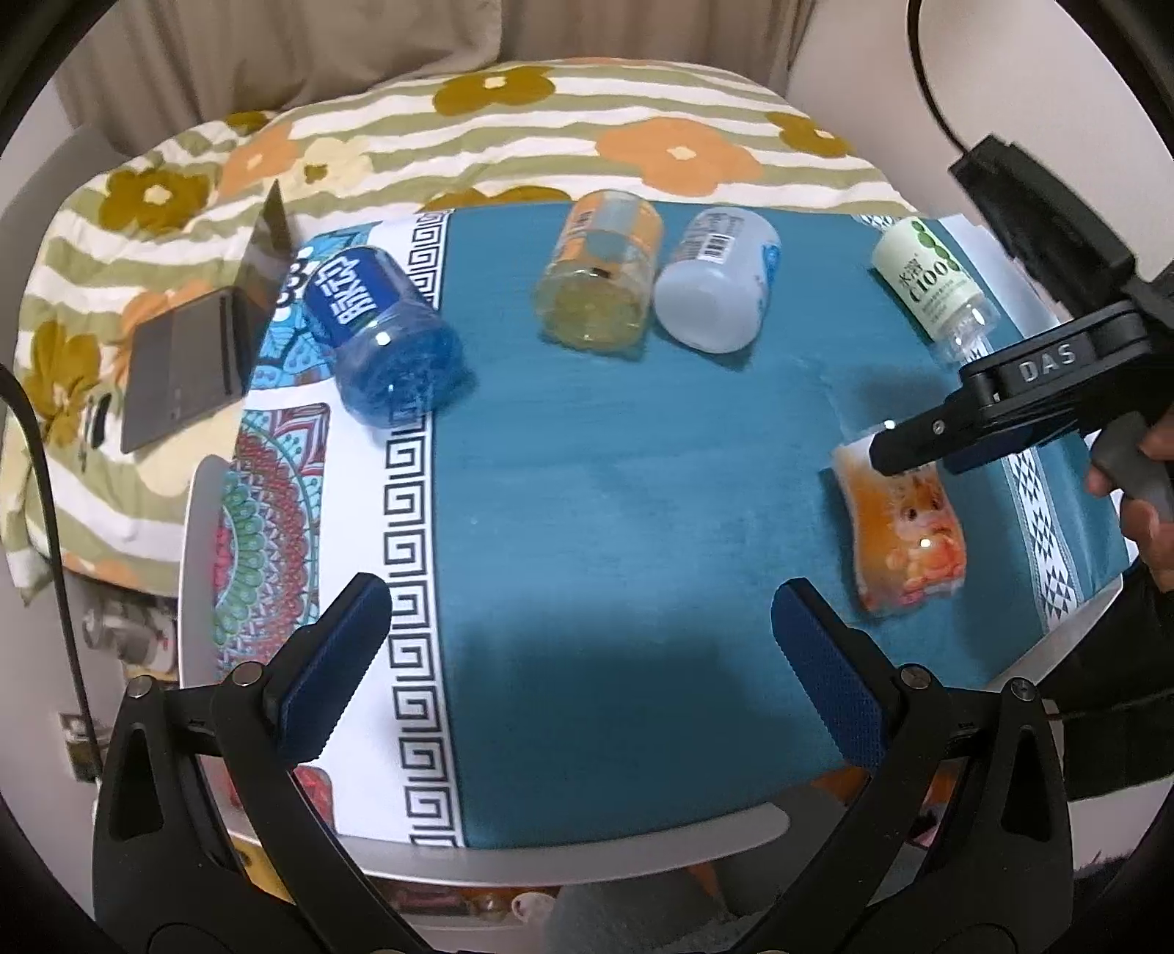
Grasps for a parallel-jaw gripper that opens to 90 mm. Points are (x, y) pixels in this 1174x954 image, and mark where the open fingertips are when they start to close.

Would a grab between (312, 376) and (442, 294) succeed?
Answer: Yes

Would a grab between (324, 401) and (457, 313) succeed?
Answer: Yes

